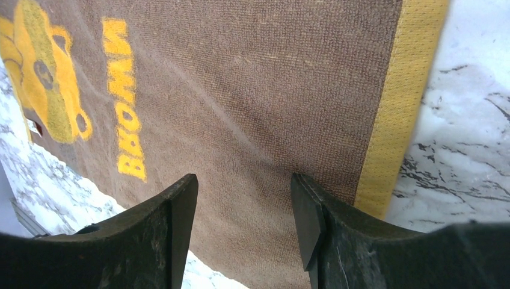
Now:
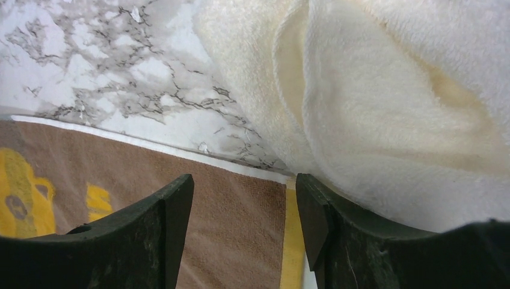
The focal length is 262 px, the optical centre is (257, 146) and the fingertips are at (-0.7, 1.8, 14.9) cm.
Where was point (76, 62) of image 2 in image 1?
out of view
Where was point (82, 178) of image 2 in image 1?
[95, 13]
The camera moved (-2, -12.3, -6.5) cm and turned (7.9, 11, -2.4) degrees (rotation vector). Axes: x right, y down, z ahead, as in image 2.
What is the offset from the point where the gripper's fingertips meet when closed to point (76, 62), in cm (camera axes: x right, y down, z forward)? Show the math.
In image 1: out of view, so can't triangulate
Depth ≈ 24.6 cm
Right of the camera ≈ -17.2 cm
Down from the camera ≈ -8.0 cm
From the fingertips = (right, down, depth) - fingertips = (-17.2, -8.0, 24.6) - (-0.7, 1.8, 14.9) = (-16.5, -9.8, 9.7) cm
Between the fingers? no
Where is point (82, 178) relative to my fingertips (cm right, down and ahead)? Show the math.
In image 1: (95, 13)
Lens distortion: small
Without the rotation = (95, 13) rotated by (-7.9, -11, 2.4) degrees = (35, 32)
Disparity in y = 32 - 178 = -146 px
Pixels from centre = 32 - 146 = -114 px
Depth = (focal length * move down - pixels from centre * move ahead) / disparity = (262 * (-12.3) - (-114) * (-6.5)) / (-146) = (-3222.6 - 741) / (-146) = -3963.6 / (-146) = 27.1 cm
Right of the camera ≈ -18.4 cm
Down from the camera ≈ 3.4 cm
From the fingertips = (right, down, depth) - fingertips = (-18.4, 3.4, 27.1) - (-0.7, 1.8, 14.9) = (-17.7, 1.6, 12.2) cm
Between the fingers? no
